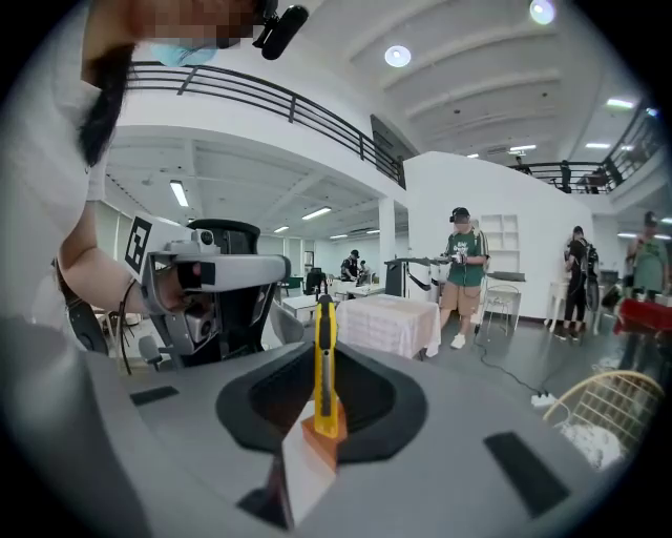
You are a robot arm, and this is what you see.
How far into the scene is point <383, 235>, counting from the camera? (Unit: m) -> 3.128 metres
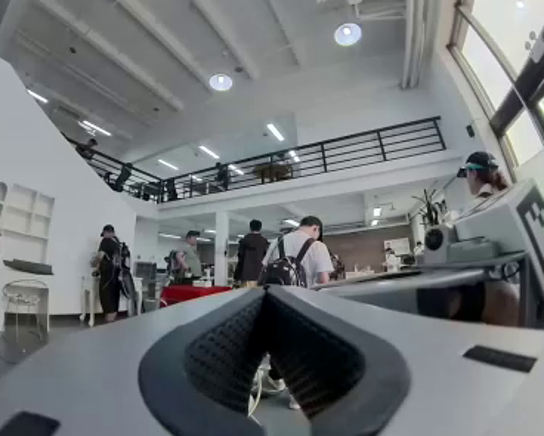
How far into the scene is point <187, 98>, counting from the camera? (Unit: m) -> 6.015 metres
